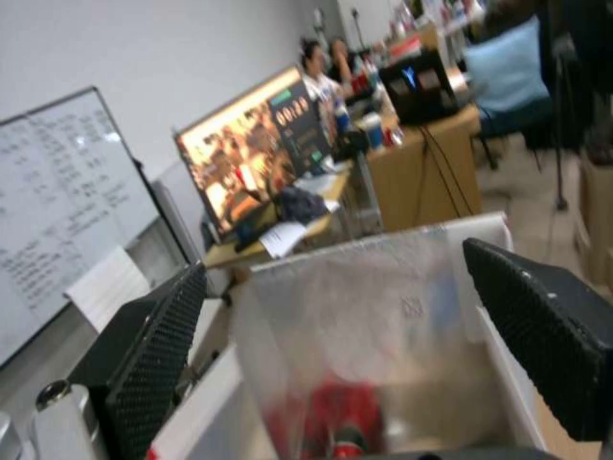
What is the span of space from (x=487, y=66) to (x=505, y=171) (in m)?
0.841

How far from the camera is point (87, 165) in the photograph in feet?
7.039

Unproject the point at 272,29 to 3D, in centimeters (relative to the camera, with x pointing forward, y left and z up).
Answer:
(460.0, 48.5, 227.1)

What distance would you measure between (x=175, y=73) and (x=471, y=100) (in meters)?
2.645

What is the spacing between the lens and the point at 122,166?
7.744ft

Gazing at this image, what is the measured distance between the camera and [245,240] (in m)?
1.403

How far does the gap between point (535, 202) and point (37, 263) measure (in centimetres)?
326.5

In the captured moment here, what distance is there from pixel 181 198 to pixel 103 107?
75.4cm

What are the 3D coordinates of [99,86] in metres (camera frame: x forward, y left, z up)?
(2.350, 1.576, 0.838)

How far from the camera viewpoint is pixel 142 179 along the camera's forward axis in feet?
8.165

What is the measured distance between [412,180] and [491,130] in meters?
1.203

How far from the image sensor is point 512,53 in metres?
2.041

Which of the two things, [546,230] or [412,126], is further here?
[546,230]

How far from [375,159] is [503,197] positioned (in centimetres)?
152.8

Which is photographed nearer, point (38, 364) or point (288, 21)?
point (38, 364)

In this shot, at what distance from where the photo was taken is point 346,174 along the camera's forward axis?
1500mm

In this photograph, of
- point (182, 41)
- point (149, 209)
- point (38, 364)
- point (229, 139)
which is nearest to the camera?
point (229, 139)

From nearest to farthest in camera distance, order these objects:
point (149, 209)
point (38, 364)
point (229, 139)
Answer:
point (229, 139) → point (38, 364) → point (149, 209)

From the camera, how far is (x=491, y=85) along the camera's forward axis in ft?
6.958

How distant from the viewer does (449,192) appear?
4.526 ft

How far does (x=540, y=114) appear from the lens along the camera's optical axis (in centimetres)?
204.7

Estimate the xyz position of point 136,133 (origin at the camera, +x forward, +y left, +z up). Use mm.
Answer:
(2557, 1402, 618)

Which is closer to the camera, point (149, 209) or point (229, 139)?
point (229, 139)
